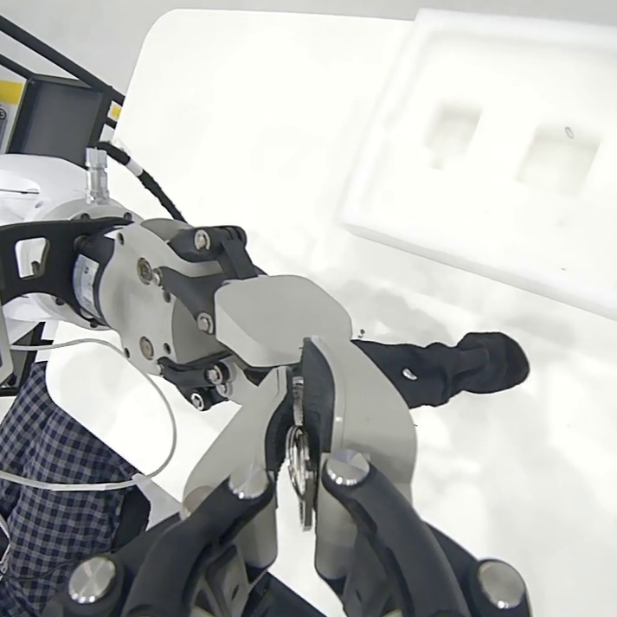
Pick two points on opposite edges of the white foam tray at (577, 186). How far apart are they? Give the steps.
True size ~ 21.6 cm
Edge pixels: (528, 289), (614, 29)
Size in pixels = sqrt((614 - 528)**2 + (289 - 29)**2) = 274 px
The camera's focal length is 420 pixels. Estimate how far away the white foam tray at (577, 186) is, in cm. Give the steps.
Distance = focal length * true size / size in pixels = 420 * 21.6 / 274 = 33.1 cm
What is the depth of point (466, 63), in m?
0.356
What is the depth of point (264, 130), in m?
0.480
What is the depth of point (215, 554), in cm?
7.3
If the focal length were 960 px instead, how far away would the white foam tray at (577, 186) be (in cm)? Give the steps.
Distance = focal length * true size / size in pixels = 960 * 21.6 / 274 = 75.7 cm
